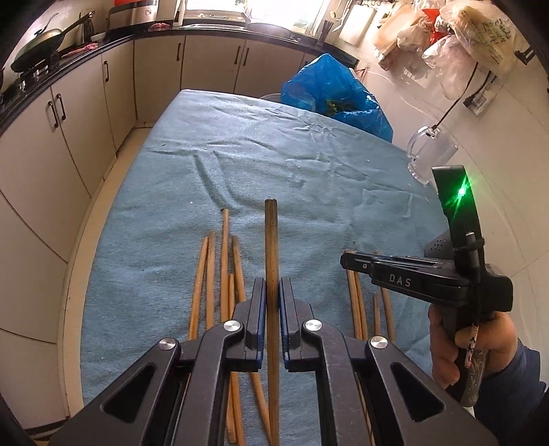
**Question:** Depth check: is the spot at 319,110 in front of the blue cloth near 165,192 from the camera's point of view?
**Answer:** no

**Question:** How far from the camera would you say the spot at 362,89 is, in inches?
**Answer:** 24.0in from the camera.

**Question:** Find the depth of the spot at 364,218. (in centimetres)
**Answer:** Close to 30.2cm.

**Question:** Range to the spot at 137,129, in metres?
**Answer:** That's 1.252m.

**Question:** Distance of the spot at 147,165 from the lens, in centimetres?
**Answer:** It's roughly 23.6cm from the lens.

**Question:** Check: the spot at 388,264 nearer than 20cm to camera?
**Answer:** yes

